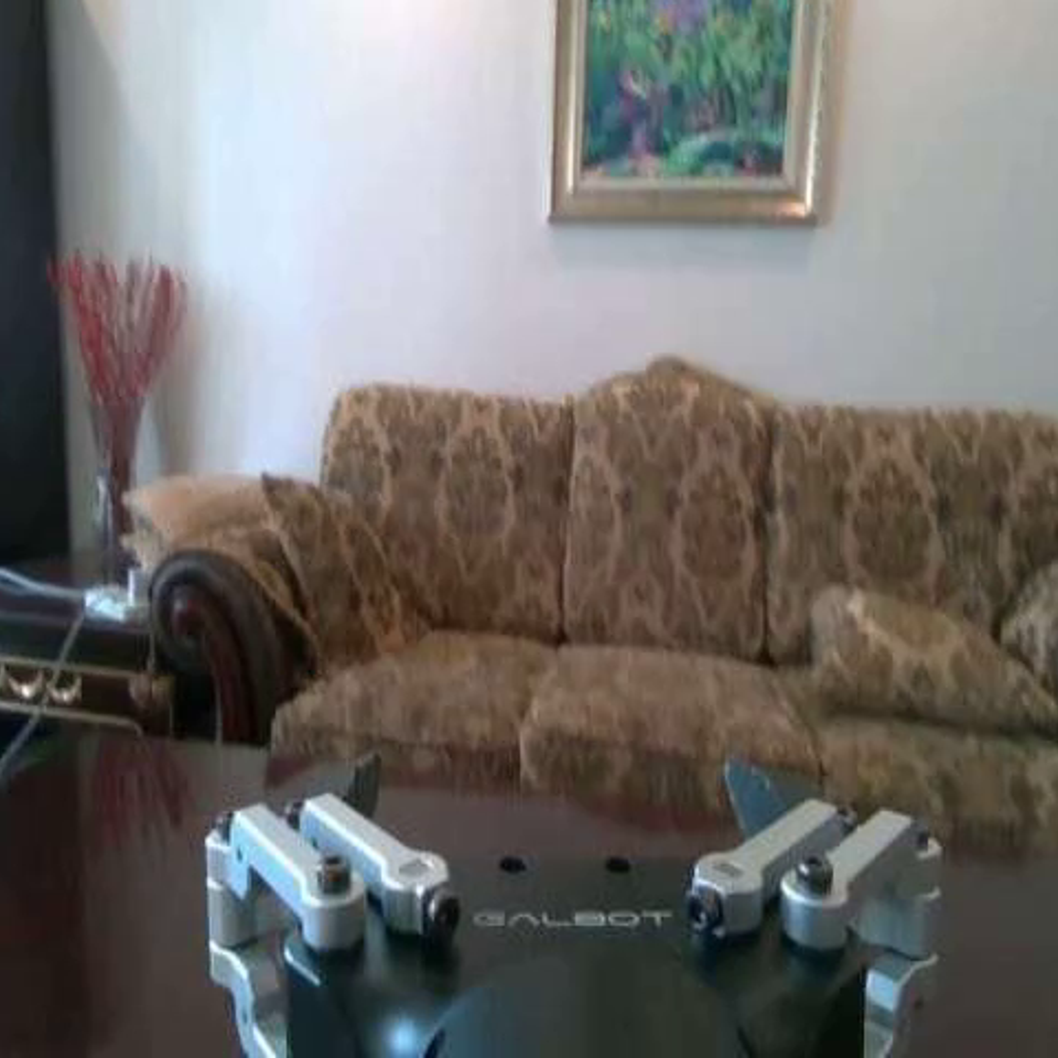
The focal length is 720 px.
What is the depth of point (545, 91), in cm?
227.2
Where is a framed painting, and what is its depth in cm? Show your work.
Pixel: (688, 100)
Opposite edges: (556, 111), (823, 111)
Size in the image = 823 - 556 = 267 px
Physical size ≈ 79.9 cm
Depth = focal length * physical size / size in the image = 720 * 79.9 / 267 = 215.5 cm
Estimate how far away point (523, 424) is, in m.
2.100
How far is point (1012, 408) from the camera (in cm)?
208.0
